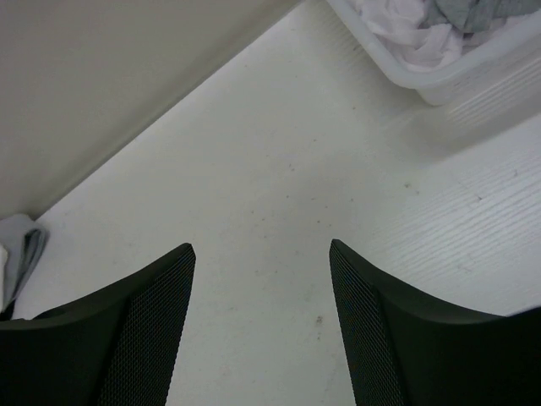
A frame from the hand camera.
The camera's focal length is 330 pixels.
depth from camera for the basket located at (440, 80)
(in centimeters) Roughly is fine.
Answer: Roughly 27 centimeters from the viewpoint.
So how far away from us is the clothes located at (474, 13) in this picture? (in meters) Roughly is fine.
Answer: Roughly 0.31 meters from the viewpoint.
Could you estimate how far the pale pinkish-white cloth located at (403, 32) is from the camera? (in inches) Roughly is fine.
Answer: I'd estimate 13 inches.
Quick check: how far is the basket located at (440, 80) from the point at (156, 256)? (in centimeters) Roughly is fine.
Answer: Roughly 43 centimeters.
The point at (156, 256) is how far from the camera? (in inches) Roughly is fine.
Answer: Around 20 inches.
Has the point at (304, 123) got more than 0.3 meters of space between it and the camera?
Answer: yes
